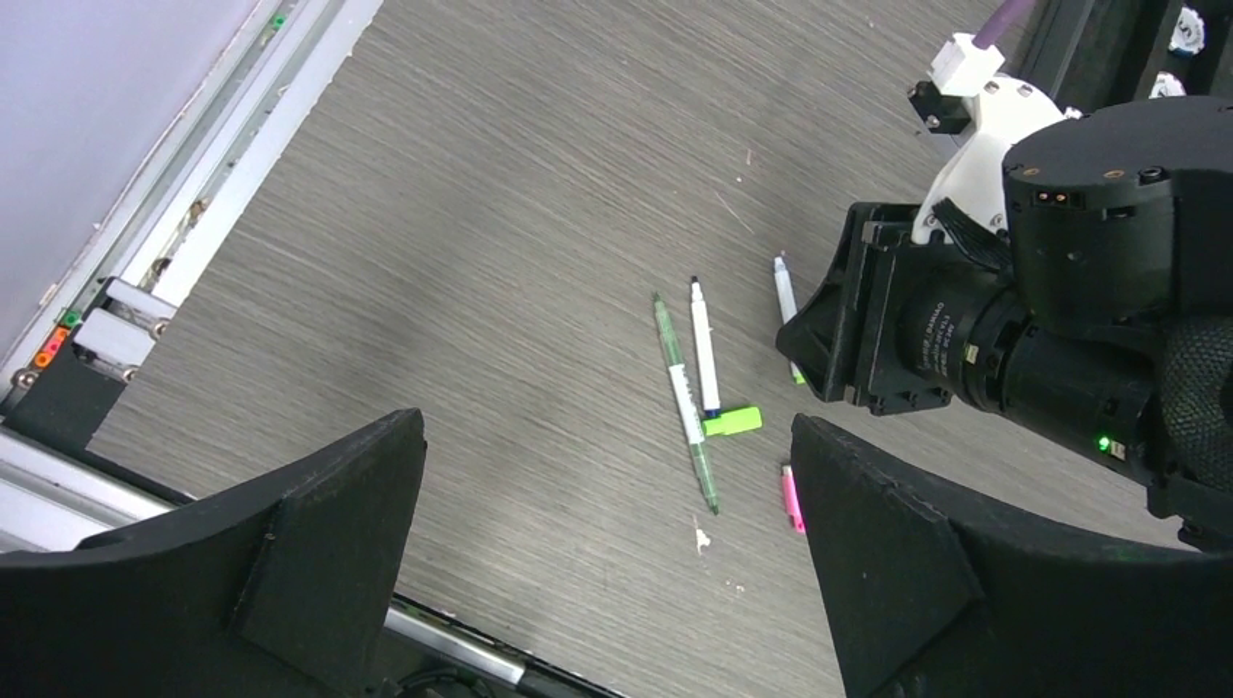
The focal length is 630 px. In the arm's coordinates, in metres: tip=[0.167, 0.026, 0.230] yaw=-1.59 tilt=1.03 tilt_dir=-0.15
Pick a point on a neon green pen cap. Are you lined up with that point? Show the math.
Neon green pen cap: pixel (742, 420)
Where the gripper would land, going straight down: (530, 438)
Offset right in the image: about 0.126 m
Offset up in the image: about 0.010 m
Image right, in the arm's axes = (cos(yaw), sin(yaw)) = (cos(-1.59), sin(-1.59)) = (-0.019, -1.000)
Image up, in the arm's axes = (-sin(yaw), cos(yaw)) = (1.000, -0.019)
Move = offset right * image right + offset up * image up = 0.126 * (-0.019, -1.000) + 0.010 * (1.000, -0.019) = (0.008, -0.126) m
Target = tip + move = (0.167, 0.026) + (0.008, -0.126) = (0.175, -0.100) m
Distance to move = sqrt(0.008^2 + (-0.126)^2) = 0.126 m
Lined up (within 0.02 m)? 0.126 >= 0.02, so no
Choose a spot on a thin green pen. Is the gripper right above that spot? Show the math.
Thin green pen: pixel (691, 422)
Where the gripper would land, going straight down: (530, 438)
Offset right in the image: about 0.095 m
Offset up in the image: about 0.009 m
Image right, in the arm's axes = (cos(yaw), sin(yaw)) = (cos(-1.59), sin(-1.59)) = (-0.019, -1.000)
Image up, in the arm's axes = (-sin(yaw), cos(yaw)) = (1.000, -0.019)
Move = offset right * image right + offset up * image up = 0.095 * (-0.019, -1.000) + 0.009 * (1.000, -0.019) = (0.007, -0.095) m
Target = tip + move = (0.167, 0.026) + (0.007, -0.095) = (0.174, -0.069) m
Distance to move = sqrt(0.007^2 + (-0.095)^2) = 0.095 m
Lined up (within 0.02 m)? 0.095 >= 0.02, so no
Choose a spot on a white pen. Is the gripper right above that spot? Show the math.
White pen: pixel (708, 378)
Where the gripper would land, going straight down: (530, 438)
Offset right in the image: about 0.106 m
Offset up in the image: about 0.036 m
Image right, in the arm's axes = (cos(yaw), sin(yaw)) = (cos(-1.59), sin(-1.59)) = (-0.019, -1.000)
Image up, in the arm's axes = (-sin(yaw), cos(yaw)) = (1.000, -0.019)
Move = offset right * image right + offset up * image up = 0.106 * (-0.019, -1.000) + 0.036 * (1.000, -0.019) = (0.034, -0.107) m
Target = tip + move = (0.167, 0.026) + (0.034, -0.107) = (0.201, -0.081) m
Distance to move = sqrt(0.034^2 + (-0.107)^2) = 0.112 m
Lined up (within 0.02 m)? 0.112 >= 0.02, so no
